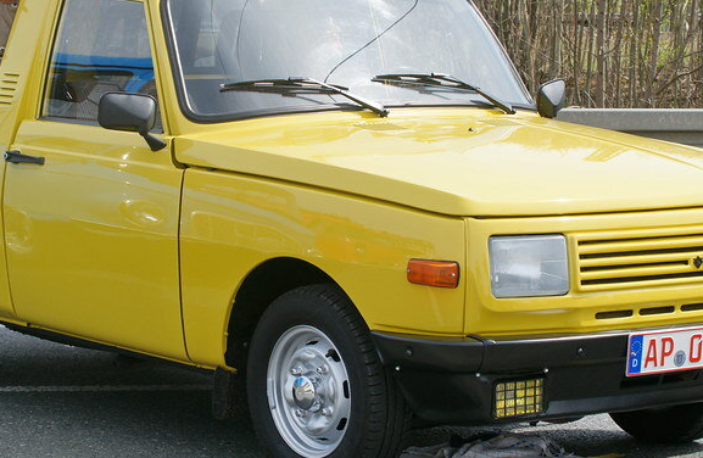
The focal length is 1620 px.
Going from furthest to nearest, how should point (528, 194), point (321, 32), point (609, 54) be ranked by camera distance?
1. point (609, 54)
2. point (321, 32)
3. point (528, 194)

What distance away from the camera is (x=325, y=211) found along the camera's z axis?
5.34 meters

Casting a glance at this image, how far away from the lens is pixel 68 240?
20.8ft

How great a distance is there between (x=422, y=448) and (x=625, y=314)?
123cm

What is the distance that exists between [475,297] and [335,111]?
142 cm

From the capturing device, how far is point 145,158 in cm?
603

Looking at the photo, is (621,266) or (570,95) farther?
(570,95)

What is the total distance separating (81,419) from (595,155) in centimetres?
247

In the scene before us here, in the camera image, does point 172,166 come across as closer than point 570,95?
Yes

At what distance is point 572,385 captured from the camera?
5.19 meters

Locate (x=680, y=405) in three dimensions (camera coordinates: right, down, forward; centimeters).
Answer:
(120, 64, 600)

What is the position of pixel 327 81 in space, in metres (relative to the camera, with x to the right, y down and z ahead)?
(-0.09, -0.58, 6.27)

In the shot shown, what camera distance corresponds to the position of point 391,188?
5.19m

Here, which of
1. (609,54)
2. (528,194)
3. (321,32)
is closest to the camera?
(528,194)

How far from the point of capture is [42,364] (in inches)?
315

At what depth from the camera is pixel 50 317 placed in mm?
6533

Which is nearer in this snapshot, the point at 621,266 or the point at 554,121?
the point at 621,266

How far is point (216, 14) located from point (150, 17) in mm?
257

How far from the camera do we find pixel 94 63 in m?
6.47

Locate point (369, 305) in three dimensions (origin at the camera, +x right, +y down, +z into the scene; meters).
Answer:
(0.06, 0.25, 5.23)

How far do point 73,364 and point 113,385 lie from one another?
59 centimetres

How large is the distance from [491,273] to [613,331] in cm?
48

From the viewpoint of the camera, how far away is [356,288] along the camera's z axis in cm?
526
